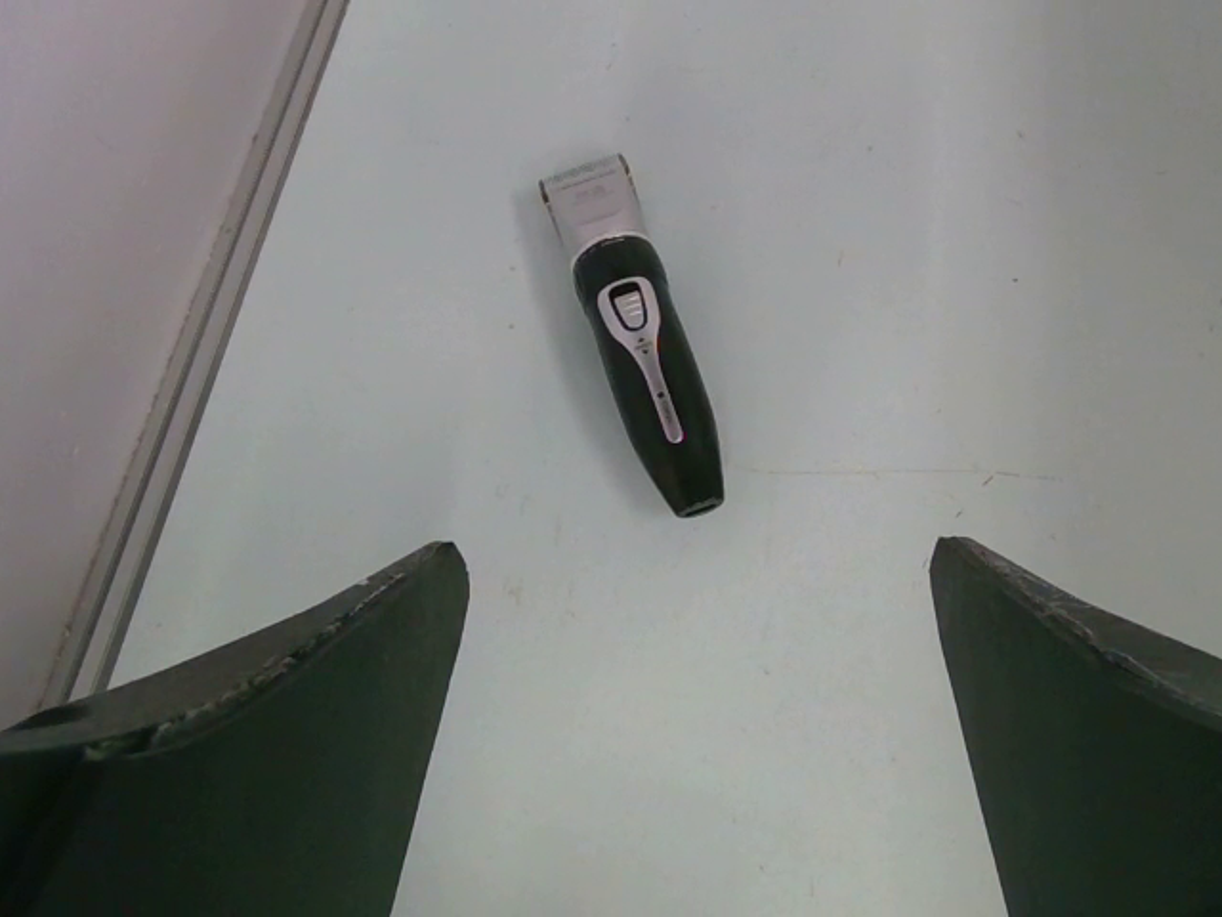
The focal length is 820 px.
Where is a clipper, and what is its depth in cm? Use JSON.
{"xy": [589, 195], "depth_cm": 38.3}
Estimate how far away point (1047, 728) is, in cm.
10.0
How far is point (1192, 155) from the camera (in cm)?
39.9
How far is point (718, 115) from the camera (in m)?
0.43
